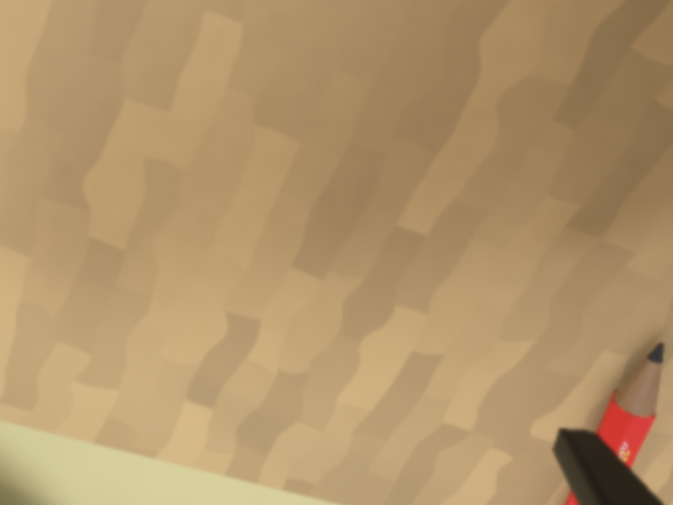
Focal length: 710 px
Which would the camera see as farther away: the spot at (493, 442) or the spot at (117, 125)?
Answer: spot at (493, 442)
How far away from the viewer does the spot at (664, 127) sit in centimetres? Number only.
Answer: 13.8
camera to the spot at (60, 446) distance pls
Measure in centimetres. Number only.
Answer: 16.0
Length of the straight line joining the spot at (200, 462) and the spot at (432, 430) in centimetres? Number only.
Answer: 5.6
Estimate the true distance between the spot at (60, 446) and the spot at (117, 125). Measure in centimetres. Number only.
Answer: 8.2
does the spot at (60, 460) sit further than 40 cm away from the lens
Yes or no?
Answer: no
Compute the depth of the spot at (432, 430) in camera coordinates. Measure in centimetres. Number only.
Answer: 17.0
